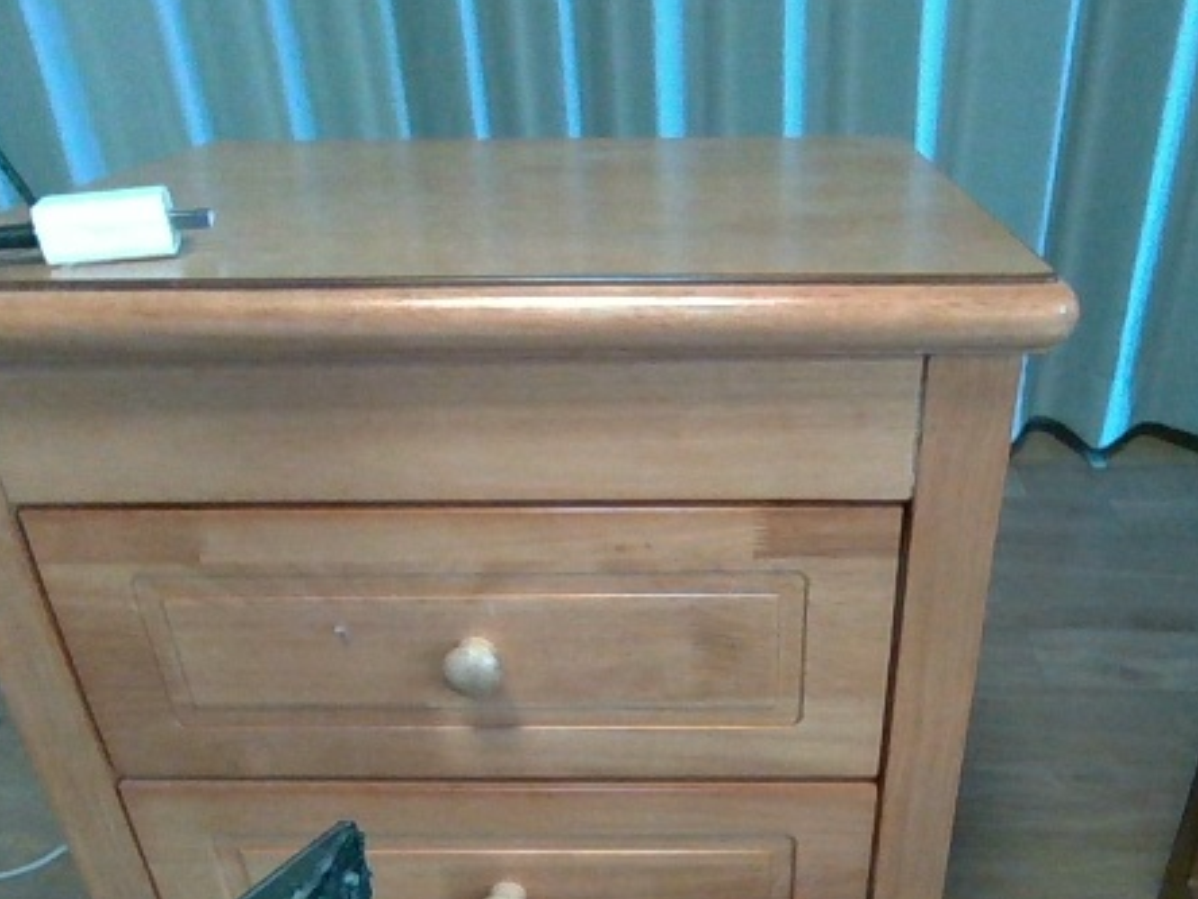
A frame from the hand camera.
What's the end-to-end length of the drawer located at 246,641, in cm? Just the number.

37.1

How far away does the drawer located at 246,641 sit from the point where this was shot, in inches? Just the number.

18.9

